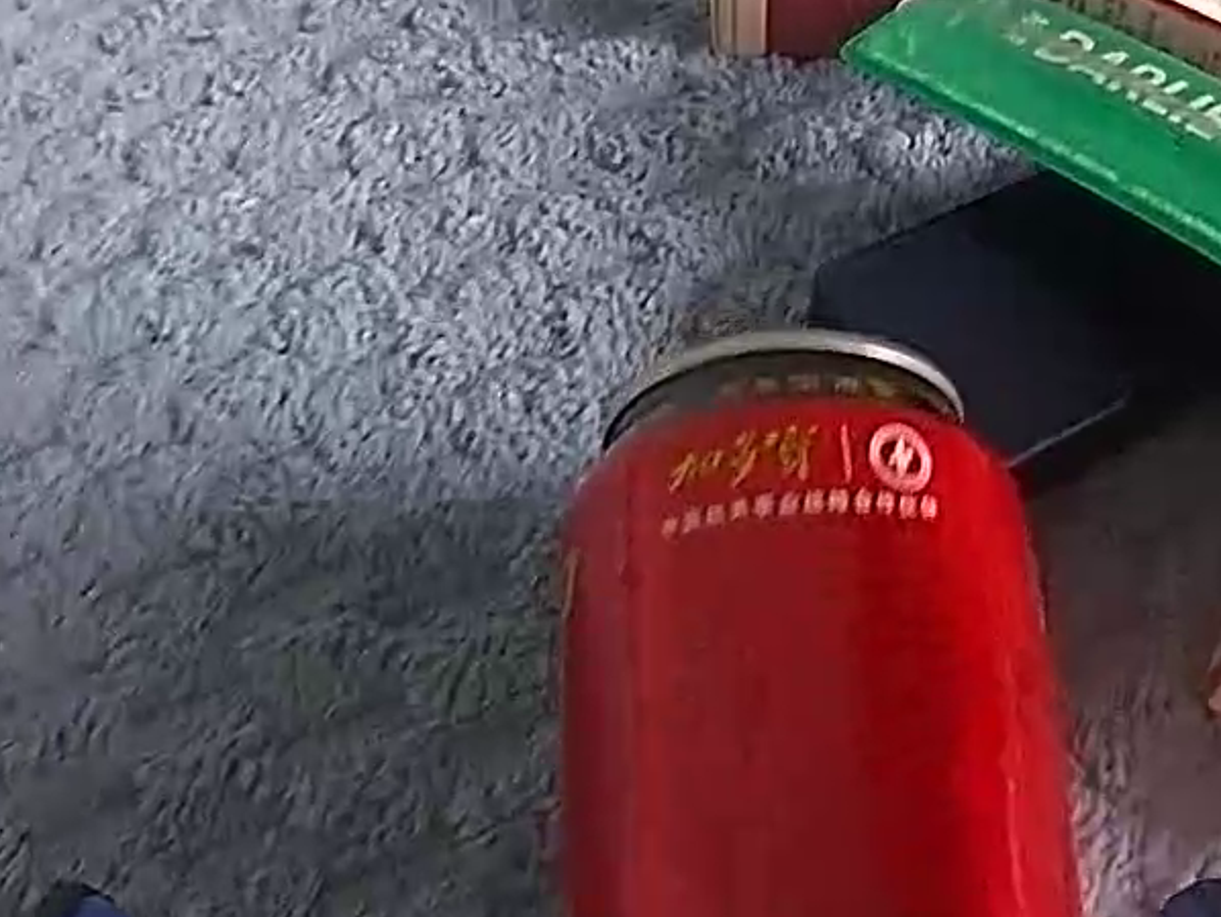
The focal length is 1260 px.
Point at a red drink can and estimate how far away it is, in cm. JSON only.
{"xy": [823, 807], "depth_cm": 12.9}
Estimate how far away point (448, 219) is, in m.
0.241
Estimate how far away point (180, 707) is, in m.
0.201
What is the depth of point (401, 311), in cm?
23.2
